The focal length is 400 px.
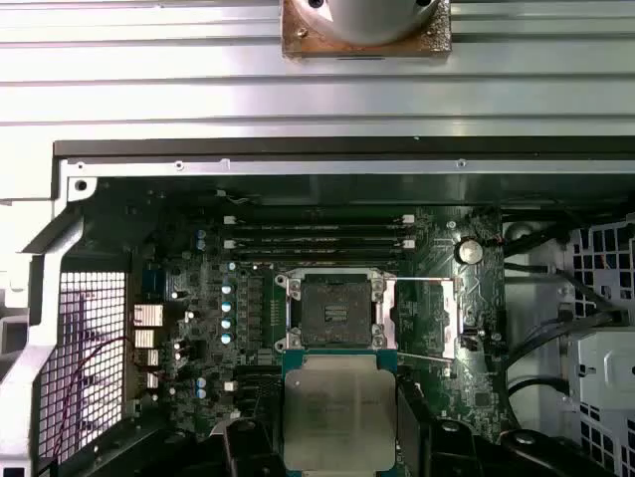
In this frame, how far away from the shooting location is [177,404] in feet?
1.078

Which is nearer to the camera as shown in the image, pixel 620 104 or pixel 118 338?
pixel 118 338

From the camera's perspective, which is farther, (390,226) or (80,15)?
(80,15)

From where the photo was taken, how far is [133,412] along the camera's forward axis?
302 mm

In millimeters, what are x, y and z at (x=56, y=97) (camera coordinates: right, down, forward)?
(-244, -132, 365)

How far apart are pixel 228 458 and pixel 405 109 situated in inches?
13.30

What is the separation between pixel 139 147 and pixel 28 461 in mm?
162

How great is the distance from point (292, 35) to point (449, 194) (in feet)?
0.679

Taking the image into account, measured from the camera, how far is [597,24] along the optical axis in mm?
364

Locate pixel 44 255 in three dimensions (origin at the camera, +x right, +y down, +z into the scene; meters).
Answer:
(-0.146, 0.009, 0.208)

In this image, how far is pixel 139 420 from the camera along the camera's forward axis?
30.6 centimetres

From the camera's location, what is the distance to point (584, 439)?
0.323 meters

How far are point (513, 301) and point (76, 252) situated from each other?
13.26 inches

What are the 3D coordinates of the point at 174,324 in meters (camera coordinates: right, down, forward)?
(-0.121, 0.073, 0.333)

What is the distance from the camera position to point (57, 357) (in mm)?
223

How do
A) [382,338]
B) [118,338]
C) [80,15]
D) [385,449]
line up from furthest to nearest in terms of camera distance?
[80,15] > [382,338] > [118,338] > [385,449]

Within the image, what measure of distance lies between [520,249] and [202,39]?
34.9 cm

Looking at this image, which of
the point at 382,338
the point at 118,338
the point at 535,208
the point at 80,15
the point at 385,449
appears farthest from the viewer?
the point at 80,15

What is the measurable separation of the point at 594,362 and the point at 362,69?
0.976ft

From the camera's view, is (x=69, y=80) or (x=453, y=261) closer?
(x=453, y=261)

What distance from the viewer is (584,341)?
24.9 cm

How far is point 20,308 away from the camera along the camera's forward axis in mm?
206

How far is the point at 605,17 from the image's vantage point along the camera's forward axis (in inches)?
14.33
